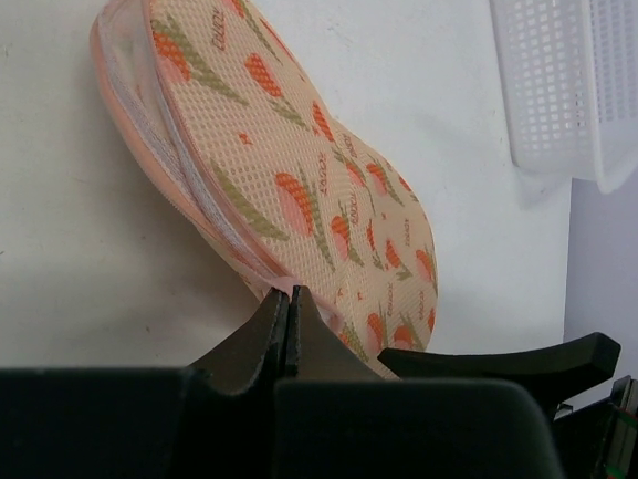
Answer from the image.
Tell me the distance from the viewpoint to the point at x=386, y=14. The camera is 373 mm from the point at x=386, y=14.
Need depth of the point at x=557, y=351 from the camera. The camera is 195 mm from the point at x=557, y=351.
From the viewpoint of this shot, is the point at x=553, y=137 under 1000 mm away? Yes.
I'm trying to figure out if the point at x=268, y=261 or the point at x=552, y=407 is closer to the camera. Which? The point at x=268, y=261 is nearer the lens.
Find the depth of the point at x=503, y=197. I'd estimate 538 mm.
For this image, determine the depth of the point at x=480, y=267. It's roughly 501 mm from the lens.
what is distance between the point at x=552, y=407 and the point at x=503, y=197 ~382 mm
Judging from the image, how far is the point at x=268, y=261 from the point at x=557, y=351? About 137 mm.
